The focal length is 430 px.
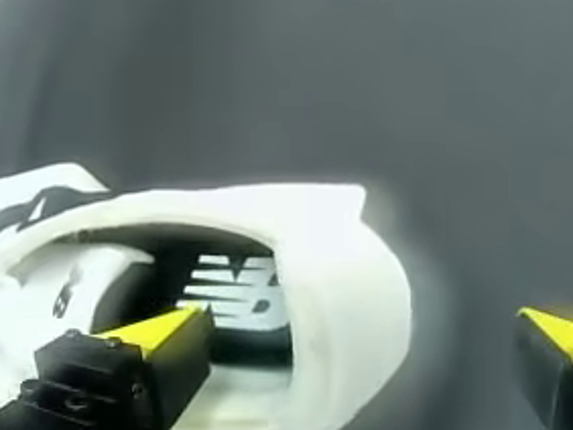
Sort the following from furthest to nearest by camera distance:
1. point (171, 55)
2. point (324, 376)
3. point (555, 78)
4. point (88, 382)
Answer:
1. point (171, 55)
2. point (555, 78)
3. point (324, 376)
4. point (88, 382)

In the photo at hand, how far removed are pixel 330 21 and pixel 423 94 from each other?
0.060 meters

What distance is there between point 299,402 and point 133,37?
20.8 cm

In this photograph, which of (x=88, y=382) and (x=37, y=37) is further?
(x=37, y=37)

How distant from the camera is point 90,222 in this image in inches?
5.13

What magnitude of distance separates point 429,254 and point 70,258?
0.151 metres

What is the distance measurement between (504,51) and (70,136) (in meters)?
0.242

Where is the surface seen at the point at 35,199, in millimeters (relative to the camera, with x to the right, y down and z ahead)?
(-115, -3, 171)

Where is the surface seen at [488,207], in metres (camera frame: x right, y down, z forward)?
(0.094, -0.002, 0.185)

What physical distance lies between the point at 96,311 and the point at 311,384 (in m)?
0.071

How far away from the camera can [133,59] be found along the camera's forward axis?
0.217 metres

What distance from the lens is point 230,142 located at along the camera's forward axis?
20.6cm

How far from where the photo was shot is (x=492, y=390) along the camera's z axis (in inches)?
7.27

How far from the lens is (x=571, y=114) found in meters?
0.176

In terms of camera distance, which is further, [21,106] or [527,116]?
[21,106]

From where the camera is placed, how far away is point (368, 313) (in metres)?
0.106

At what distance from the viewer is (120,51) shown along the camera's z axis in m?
0.219

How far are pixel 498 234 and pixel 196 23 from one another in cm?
18.9

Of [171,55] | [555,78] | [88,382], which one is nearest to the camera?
[88,382]

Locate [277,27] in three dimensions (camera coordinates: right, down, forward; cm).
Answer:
(-0.7, -9.4, 20.3)

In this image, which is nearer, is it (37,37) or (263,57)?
(263,57)

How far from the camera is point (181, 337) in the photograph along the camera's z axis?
106 millimetres

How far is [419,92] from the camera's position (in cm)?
19.1
